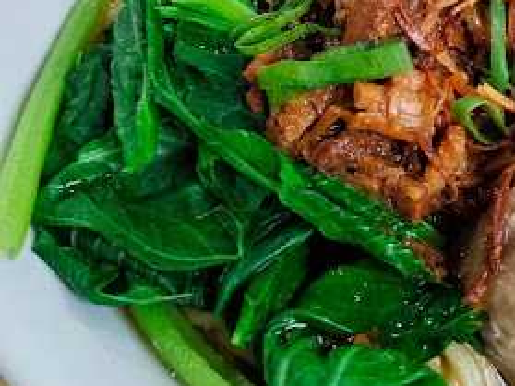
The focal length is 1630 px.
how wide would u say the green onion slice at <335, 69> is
0.8 cm
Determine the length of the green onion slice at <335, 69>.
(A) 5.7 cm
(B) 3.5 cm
B
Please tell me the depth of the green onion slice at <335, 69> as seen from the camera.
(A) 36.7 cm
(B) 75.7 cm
A
